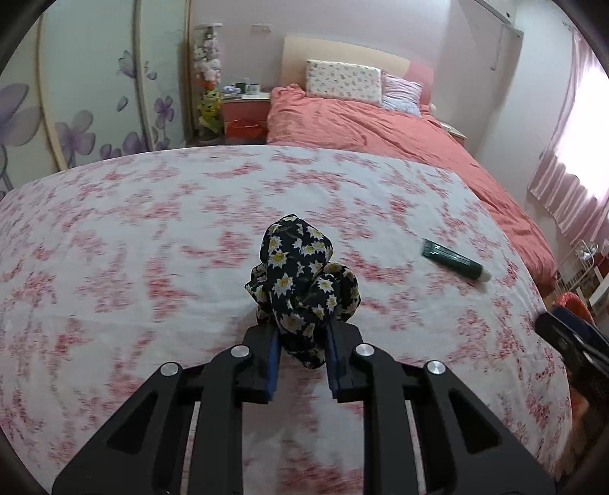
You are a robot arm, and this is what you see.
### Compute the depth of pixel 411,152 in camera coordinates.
111.5cm

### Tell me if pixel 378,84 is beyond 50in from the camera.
yes

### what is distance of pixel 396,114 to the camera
162.4cm

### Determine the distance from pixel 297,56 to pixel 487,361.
228.2cm

